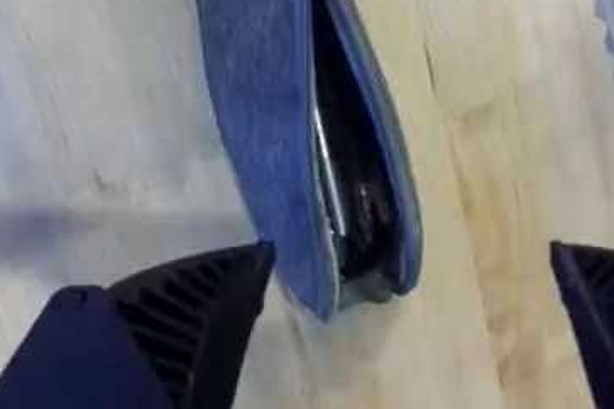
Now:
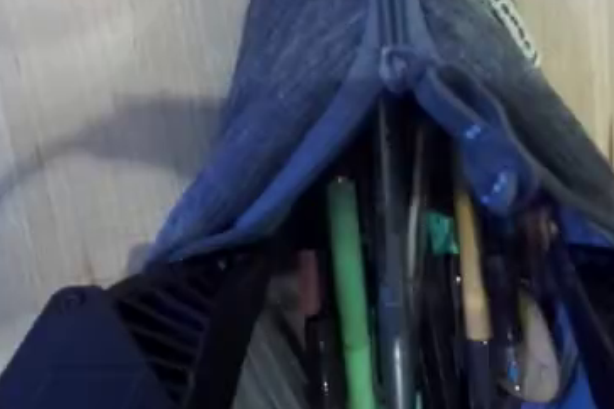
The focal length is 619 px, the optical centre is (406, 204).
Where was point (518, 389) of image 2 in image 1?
[401, 211]
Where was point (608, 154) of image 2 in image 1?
[427, 65]
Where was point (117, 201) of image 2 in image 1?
[110, 125]
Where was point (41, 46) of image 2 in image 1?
[44, 22]
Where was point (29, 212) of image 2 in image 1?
[49, 139]
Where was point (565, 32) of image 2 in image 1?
out of view
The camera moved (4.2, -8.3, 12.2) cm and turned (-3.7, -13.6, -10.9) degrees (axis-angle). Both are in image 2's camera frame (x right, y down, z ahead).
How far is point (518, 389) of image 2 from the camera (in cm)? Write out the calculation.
In image 1: (401, 211)
Lens distortion: small
Corrected for the turn = (401, 211) rotated by (3.7, 13.6, 10.9) degrees = (552, 184)
Disparity in y = 184 - 389 = -205 px
Pixels from centre = 184 - 204 = -20 px
Depth = (focal length · move down - pixels from centre · move ahead) / disparity = (619 · (-8.3) - (-20) · 12.2) / (-205) = (-5137.7 - (-244)) / (-205) = -4893.7 / (-205) = 23.9 cm
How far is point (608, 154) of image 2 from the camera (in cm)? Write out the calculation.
In image 1: (427, 65)
Lens distortion: small
Corrected for the turn = (427, 65) rotated by (3.7, 13.6, 10.9) degrees = (611, 37)
Disparity in y = 37 - 154 = -117 px
Pixels from centre = 37 - 204 = -167 px
Depth = (focal length · move down - pixels from centre · move ahead) / disparity = (619 · (-8.3) - (-167) · 12.2) / (-117) = (-5137.7 - (-2037.4)) / (-117) = -3100.3 / (-117) = 26.5 cm
